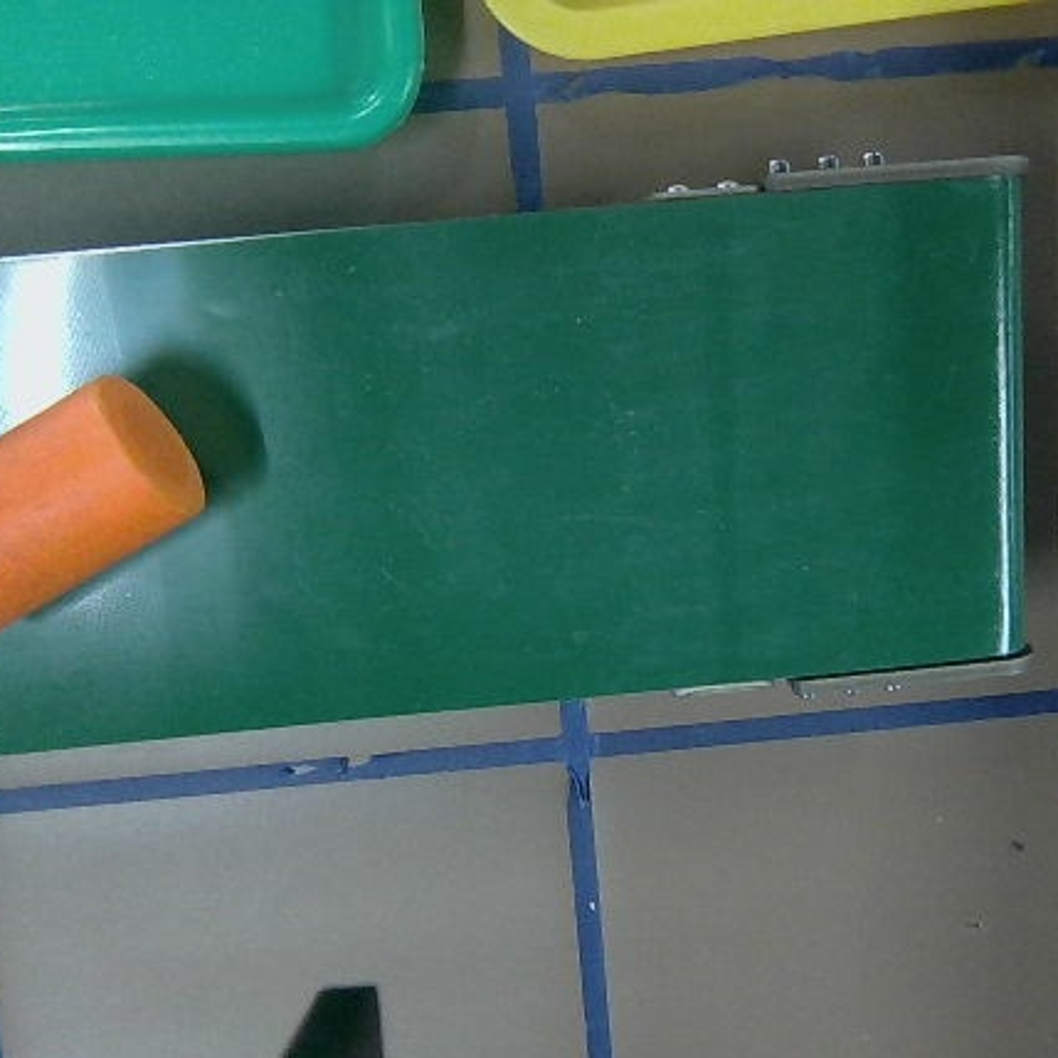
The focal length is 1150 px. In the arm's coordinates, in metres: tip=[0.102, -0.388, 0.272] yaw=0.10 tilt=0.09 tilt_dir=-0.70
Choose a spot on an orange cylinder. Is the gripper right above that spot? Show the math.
Orange cylinder: pixel (94, 479)
Going straight down, the gripper lands at: (637, 661)
Offset right in the image ≈ -0.154 m
Offset up in the image ≈ 0.064 m
Image right, in the arm's axes = (cos(yaw), sin(yaw)) = (cos(0.10), sin(0.10)) = (0.995, 0.100)
Image up, in the arm's axes = (-sin(yaw), cos(yaw)) = (-0.100, 0.995)
Move = offset right × image right + offset up × image up = -0.154 × (0.995, 0.100) + 0.064 × (-0.100, 0.995) = (-0.160, 0.048) m
New position = tip + move = (0.102, -0.388) + (-0.160, 0.048) = (-0.058, -0.340) m
Distance to move = √((-0.160)² + 0.048²) = 0.167 m
Lined up (within 0.02 m)? 0.167 ≥ 0.02, so no
